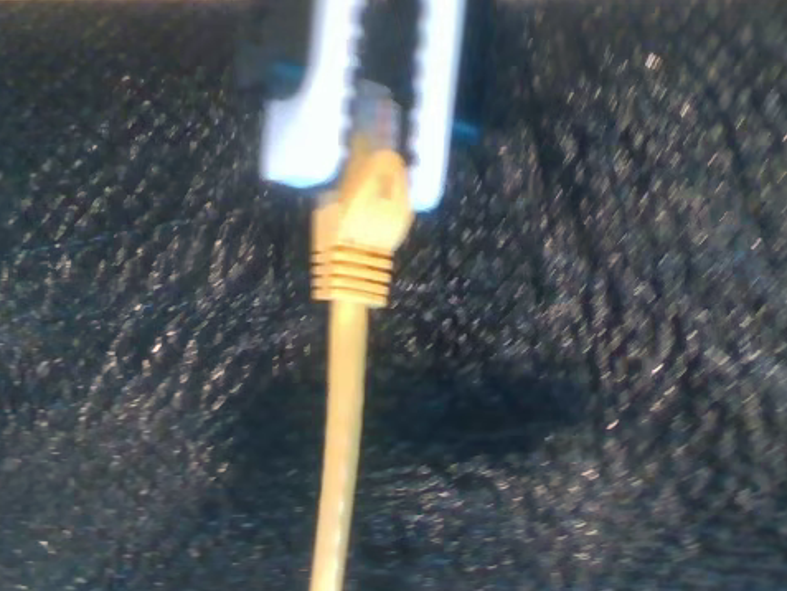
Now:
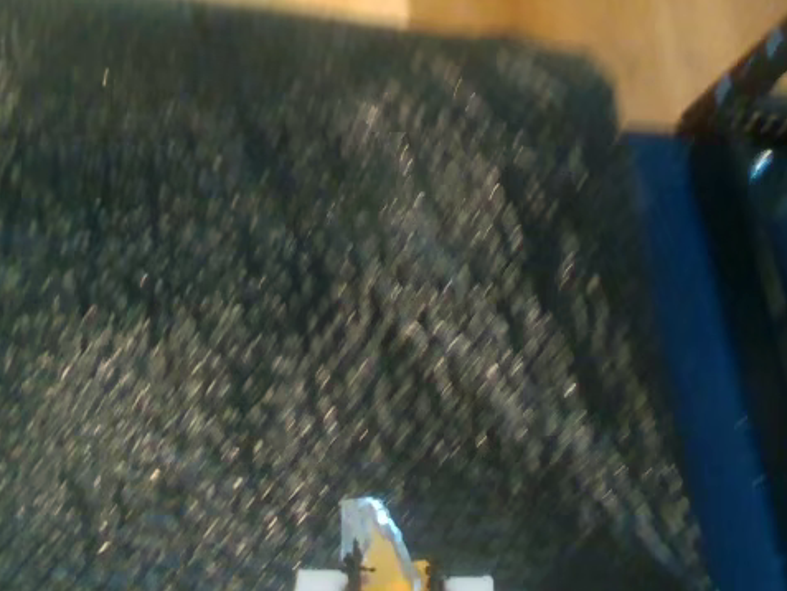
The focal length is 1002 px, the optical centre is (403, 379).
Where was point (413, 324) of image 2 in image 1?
[721, 353]
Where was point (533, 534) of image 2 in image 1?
out of view
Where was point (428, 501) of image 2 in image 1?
[727, 555]
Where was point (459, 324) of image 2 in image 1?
[778, 352]
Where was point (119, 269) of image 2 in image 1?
[403, 308]
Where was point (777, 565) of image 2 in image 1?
out of view
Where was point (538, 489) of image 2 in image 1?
out of view
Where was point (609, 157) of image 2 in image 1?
out of view
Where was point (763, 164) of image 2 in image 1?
out of view
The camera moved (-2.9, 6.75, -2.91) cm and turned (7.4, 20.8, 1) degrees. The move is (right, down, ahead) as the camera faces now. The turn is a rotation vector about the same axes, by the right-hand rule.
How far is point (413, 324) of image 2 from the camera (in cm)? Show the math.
In image 1: (721, 353)
Lens distortion: small
Corrected for the turn = (721, 353) rotated by (-7.4, -20.8, -1) degrees = (348, 480)
Shift in y = 480 − 324 = 156 px
Pixels from centre = 480 − 379 = 101 px
Depth = (focal length × move down − pixels from centre × move ahead) / shift = (1002 × 6.75 − 101 × (-2.91)) / 156 = (6763.5 − (-293.91)) / 156 = 7057.41 / 156 = 45.2 cm
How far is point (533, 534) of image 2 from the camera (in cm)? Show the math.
In image 1: out of view, so can't triangulate
Depth by eye ≈ 44.8 cm
